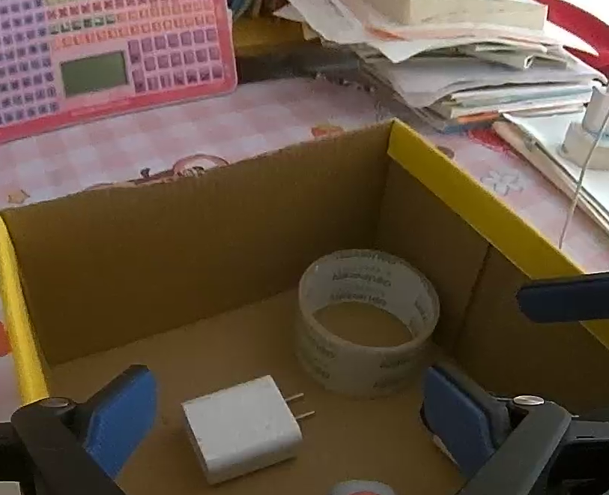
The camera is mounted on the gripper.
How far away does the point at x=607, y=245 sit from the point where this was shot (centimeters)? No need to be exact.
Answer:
Roughly 45 centimeters.
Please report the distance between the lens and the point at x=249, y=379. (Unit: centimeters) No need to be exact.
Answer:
Roughly 32 centimeters.
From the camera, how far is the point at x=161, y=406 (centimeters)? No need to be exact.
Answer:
Roughly 30 centimeters.
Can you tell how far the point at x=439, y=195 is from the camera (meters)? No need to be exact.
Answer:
Roughly 0.31 meters.
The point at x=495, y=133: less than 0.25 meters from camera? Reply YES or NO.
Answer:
NO.
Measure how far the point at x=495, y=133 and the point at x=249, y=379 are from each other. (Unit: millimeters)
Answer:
Roughly 410 millimeters.
